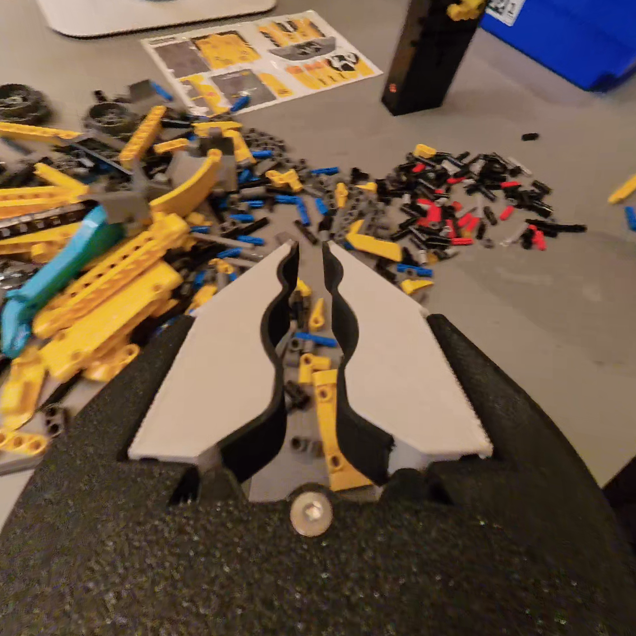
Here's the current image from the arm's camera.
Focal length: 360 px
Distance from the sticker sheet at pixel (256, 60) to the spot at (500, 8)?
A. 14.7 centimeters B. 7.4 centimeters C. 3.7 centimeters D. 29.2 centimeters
D

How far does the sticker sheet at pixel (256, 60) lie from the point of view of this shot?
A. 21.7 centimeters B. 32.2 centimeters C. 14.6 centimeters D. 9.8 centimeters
B

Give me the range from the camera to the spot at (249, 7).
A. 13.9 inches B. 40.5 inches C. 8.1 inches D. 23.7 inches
A

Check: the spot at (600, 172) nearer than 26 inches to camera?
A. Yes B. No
A

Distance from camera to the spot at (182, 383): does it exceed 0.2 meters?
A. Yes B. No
B

